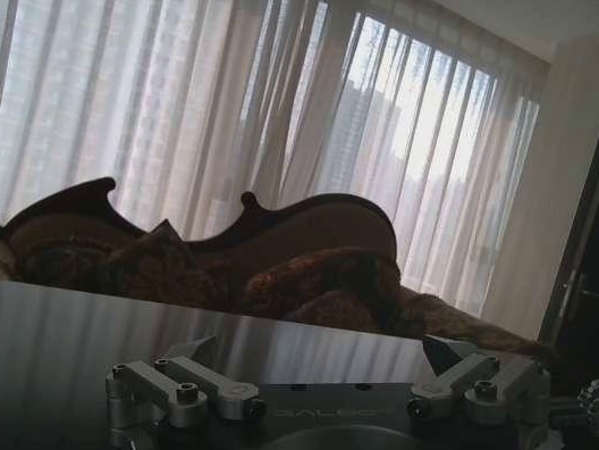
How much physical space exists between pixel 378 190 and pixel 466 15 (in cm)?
110.0

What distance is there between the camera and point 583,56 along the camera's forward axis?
2.376 m

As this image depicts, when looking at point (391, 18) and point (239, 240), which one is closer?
point (239, 240)

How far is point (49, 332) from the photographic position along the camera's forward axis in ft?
1.317

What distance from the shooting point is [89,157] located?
2.155m

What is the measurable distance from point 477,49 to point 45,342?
3.187 m

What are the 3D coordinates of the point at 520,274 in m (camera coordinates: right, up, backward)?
(1.210, -0.272, -2.440)

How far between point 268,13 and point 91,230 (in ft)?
4.932

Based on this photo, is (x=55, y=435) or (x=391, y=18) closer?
(x=55, y=435)

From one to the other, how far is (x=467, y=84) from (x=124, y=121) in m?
2.153

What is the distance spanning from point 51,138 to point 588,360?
9.187 ft

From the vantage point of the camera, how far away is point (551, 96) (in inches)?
98.60

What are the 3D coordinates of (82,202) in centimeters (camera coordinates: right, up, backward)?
(-79.3, 8.0, -162.8)

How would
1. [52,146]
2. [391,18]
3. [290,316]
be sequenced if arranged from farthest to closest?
[391,18], [52,146], [290,316]

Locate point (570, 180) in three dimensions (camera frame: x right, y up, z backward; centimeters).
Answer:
(138.2, 22.8, -228.7)

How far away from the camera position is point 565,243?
223.4 cm

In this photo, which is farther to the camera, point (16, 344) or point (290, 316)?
point (290, 316)

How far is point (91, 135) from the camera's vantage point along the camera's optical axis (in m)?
2.148

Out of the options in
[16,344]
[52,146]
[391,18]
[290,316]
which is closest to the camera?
[16,344]

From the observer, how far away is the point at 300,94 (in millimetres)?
2540

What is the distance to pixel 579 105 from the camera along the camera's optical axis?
7.665 ft

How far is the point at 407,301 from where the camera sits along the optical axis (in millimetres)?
1867

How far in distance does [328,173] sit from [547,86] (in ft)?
4.334
